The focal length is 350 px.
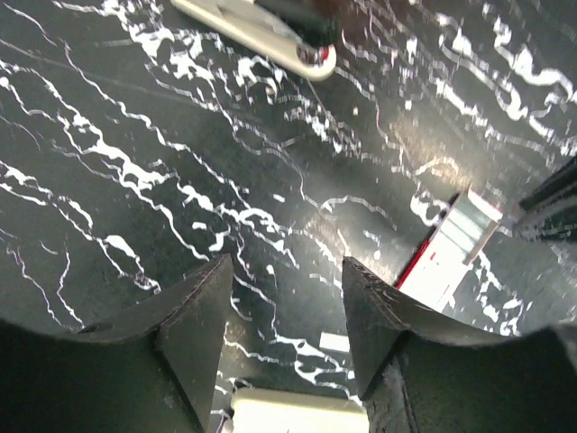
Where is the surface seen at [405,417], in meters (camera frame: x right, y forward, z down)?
(0.024, 0.073, 0.041)

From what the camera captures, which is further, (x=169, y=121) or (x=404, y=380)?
(x=169, y=121)

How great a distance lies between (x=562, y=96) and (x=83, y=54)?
0.431 meters

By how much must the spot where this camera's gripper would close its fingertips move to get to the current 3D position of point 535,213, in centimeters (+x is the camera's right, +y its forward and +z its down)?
(13.3, 3.7, -2.3)

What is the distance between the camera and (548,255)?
0.309 m

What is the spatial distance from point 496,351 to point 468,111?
1.071 feet

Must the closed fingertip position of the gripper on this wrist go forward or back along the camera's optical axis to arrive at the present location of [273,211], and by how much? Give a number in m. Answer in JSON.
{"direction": "forward", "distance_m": 0.145}

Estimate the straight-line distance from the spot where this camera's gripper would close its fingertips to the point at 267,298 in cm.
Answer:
14.5

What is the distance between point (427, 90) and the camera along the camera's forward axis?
0.315 meters

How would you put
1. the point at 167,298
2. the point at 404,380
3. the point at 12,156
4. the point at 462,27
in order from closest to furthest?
1. the point at 404,380
2. the point at 167,298
3. the point at 12,156
4. the point at 462,27

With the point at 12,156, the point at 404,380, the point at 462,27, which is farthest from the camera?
the point at 462,27

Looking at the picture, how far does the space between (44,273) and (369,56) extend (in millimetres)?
328

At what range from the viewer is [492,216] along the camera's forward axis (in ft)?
0.972

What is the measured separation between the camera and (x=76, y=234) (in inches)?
11.02

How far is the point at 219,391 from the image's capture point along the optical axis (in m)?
0.277

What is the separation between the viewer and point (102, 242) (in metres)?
0.281

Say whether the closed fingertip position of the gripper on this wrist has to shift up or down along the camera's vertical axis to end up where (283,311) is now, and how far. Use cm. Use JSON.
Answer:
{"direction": "down", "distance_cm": 5.5}

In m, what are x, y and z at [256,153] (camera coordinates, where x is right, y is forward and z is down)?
(-0.028, 0.297, -0.056)

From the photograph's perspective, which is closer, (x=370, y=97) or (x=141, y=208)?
(x=141, y=208)

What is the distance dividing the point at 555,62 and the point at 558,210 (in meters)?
0.243

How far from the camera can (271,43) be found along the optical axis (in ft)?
0.985

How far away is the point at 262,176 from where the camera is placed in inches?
11.66

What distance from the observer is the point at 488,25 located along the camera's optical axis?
0.326 m

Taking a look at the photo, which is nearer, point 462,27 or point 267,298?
point 267,298

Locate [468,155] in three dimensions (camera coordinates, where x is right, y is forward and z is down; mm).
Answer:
(160, 312, -57)

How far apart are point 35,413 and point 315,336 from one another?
26.1 centimetres

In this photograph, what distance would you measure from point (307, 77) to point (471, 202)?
0.177m
